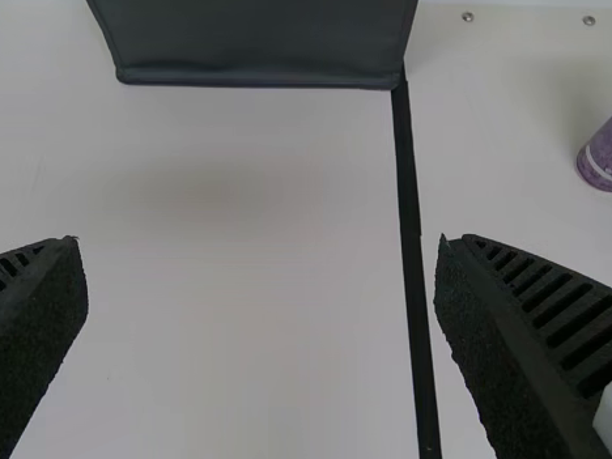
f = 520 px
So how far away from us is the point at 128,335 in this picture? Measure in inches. 16.9 in
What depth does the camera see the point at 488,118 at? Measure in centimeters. 52.9 cm
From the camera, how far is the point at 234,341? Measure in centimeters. 43.1 cm
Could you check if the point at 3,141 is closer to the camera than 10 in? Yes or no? No
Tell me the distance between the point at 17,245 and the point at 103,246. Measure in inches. 3.1 in
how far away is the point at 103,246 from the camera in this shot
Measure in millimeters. 459 mm
